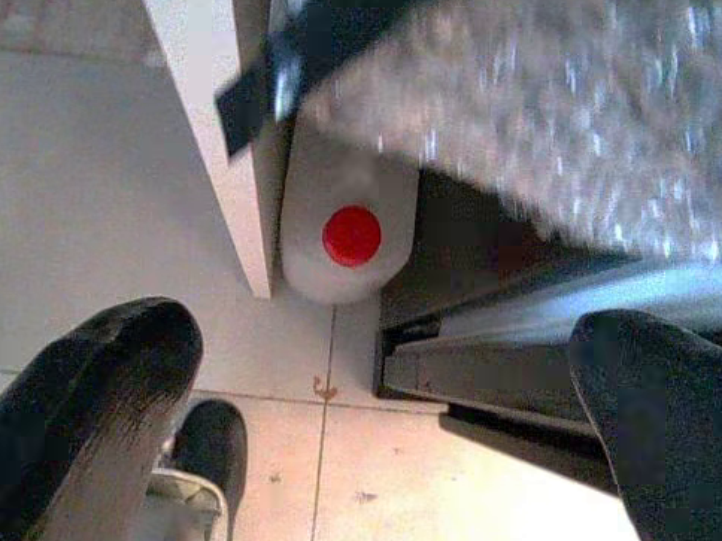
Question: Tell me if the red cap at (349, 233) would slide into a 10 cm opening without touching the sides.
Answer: Yes.

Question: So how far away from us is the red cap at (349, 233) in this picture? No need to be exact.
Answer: Approx. 47 cm.

